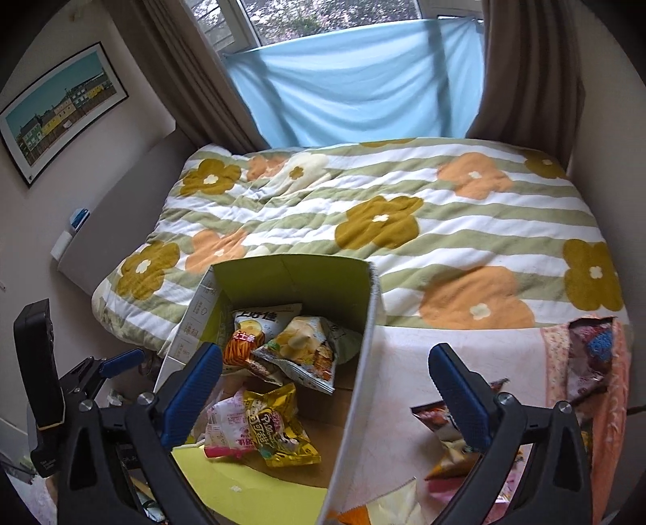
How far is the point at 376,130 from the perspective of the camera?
1.207m

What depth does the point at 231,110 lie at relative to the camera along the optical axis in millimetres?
1109

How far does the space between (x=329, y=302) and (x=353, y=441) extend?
193 mm

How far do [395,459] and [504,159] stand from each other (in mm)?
1058

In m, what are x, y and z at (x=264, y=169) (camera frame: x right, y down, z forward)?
(-0.287, -0.517, 1.113)

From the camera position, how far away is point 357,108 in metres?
1.122

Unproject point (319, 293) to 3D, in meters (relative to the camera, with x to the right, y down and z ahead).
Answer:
(-0.004, 0.025, 0.338)

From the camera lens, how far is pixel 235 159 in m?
1.143

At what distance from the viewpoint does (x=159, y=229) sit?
918 millimetres

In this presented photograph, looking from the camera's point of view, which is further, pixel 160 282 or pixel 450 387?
pixel 160 282

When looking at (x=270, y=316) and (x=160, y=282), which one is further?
(x=160, y=282)

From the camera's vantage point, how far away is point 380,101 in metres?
1.056

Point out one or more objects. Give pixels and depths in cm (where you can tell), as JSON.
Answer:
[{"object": "pink bag", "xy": [222, 428], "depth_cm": 26.5}, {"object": "pale cloth", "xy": [408, 364], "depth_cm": 31.0}, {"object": "grey-green chip bag", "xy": [303, 347], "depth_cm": 28.4}, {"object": "gold bag", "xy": [275, 424], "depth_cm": 24.6}, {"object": "flowered quilt", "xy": [384, 218], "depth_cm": 72.4}, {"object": "open cardboard box", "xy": [363, 323]}]

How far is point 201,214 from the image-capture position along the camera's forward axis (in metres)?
0.926

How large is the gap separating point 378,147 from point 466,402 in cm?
106.9

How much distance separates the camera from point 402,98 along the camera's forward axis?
1007mm

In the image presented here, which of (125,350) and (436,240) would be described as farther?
(125,350)

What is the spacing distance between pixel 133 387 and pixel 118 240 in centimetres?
76.7
